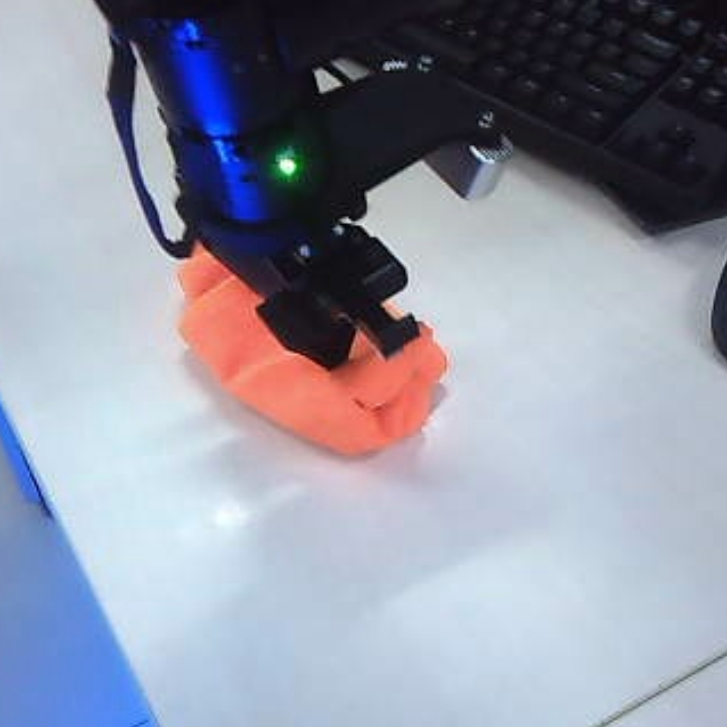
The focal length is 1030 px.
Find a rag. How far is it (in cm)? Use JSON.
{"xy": [336, 397], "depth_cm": 47.7}
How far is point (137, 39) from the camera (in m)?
0.335
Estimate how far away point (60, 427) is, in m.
0.508
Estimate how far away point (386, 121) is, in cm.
41.2
